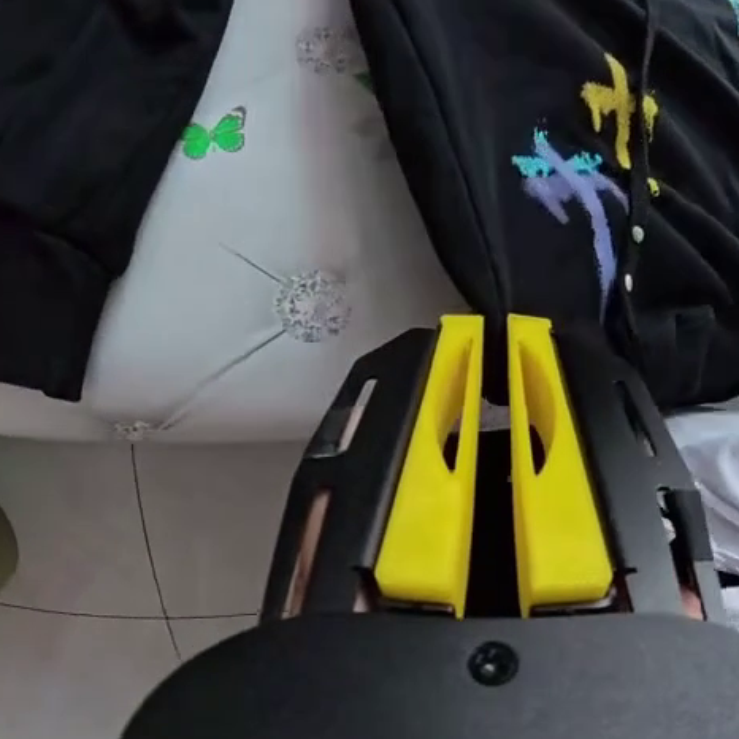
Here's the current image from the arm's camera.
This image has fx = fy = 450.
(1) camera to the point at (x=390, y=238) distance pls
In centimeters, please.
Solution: 20.2 cm
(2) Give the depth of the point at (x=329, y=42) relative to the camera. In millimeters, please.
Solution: 190 mm
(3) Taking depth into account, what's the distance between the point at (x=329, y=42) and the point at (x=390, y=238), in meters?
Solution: 0.108 m
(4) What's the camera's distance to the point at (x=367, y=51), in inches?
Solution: 7.0 in
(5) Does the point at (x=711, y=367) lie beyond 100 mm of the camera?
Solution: yes
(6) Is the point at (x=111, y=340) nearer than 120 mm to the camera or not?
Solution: no
